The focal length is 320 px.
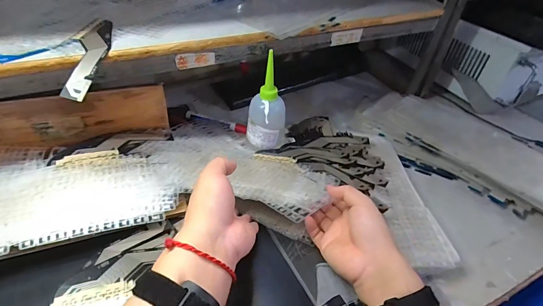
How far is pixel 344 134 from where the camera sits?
0.559 meters

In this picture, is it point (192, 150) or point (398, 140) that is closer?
point (192, 150)

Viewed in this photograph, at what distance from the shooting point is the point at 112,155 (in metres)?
0.437

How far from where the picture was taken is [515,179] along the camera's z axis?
527 mm

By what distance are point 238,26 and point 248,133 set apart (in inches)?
6.47

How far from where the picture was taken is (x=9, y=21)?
15.78 inches

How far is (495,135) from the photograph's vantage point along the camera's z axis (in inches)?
25.80

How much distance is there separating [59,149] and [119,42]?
0.582 ft

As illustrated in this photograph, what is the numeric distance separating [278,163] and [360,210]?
0.521 ft

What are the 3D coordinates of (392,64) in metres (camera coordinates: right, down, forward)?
(0.353, -0.256, 0.938)

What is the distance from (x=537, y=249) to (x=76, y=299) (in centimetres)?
60.5

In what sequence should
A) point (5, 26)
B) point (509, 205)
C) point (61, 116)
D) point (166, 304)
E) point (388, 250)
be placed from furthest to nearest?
point (509, 205)
point (61, 116)
point (5, 26)
point (388, 250)
point (166, 304)

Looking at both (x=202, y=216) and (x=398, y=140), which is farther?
(x=398, y=140)

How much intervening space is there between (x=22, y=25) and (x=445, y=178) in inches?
25.57

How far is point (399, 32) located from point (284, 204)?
415mm

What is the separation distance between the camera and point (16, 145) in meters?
0.459

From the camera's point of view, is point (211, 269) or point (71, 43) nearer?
point (211, 269)

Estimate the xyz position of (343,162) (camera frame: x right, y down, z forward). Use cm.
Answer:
(11.1, 1.4, 49.5)

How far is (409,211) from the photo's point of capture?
45.6 centimetres

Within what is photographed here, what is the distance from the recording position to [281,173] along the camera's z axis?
463 mm

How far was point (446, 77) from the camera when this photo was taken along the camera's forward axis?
2.489ft

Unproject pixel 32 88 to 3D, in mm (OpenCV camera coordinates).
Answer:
(-270, -73, 366)

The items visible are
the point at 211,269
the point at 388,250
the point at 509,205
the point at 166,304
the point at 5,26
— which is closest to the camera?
the point at 166,304
